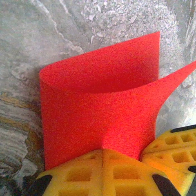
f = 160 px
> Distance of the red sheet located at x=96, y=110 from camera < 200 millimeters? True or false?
True
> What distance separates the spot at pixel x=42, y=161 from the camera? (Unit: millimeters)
67 millimeters
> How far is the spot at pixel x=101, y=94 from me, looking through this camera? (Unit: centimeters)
7.7 centimeters
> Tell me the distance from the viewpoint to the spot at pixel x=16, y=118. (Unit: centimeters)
5.5 centimeters
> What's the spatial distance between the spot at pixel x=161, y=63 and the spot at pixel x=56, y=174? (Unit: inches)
4.1 inches
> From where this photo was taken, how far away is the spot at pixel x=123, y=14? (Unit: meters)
0.079 meters
